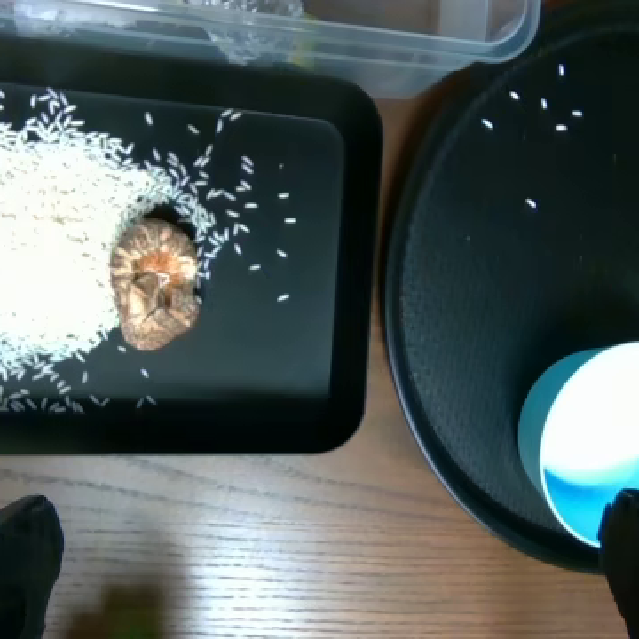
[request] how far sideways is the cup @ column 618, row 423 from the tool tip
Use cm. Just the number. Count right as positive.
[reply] 18.1
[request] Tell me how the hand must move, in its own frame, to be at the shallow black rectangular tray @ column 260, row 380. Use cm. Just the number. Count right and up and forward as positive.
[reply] -4.0, -10.0, 20.4
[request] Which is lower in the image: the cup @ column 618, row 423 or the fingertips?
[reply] the fingertips
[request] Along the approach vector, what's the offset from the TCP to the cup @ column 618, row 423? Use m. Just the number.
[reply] 0.226
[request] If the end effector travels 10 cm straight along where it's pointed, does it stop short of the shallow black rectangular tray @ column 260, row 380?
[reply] yep
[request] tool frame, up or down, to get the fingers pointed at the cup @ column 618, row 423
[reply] down
